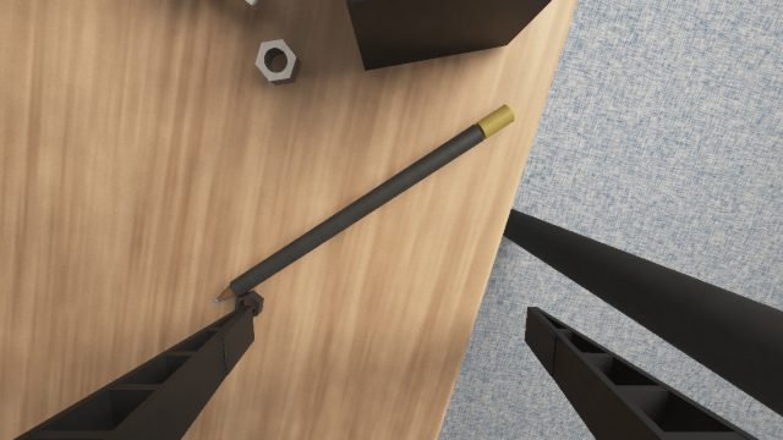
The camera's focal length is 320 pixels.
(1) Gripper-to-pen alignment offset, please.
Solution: 7 mm left, 48 mm up.
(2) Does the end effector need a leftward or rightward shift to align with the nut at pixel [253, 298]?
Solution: Left.
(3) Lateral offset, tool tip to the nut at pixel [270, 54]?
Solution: 43 mm left.
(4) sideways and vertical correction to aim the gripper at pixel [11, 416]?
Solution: 171 mm left, 50 mm down.
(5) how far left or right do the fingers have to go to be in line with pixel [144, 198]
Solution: 98 mm left.
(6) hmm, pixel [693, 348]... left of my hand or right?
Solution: Right.
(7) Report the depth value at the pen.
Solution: 121 mm.
